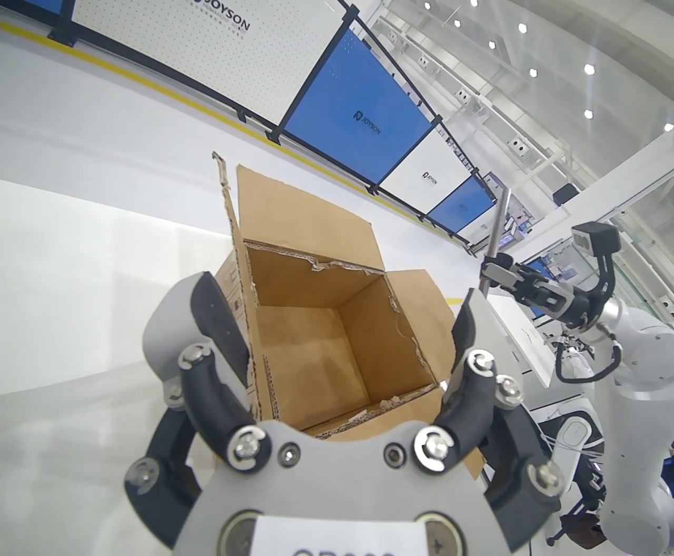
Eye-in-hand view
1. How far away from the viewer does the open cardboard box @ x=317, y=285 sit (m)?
0.46 metres
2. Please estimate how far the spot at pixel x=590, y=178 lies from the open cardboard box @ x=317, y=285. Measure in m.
8.79 metres
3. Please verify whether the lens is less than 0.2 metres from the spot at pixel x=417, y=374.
nope
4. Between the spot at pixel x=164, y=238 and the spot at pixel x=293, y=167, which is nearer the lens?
the spot at pixel x=164, y=238
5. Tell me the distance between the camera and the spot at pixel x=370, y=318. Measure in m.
0.51 metres
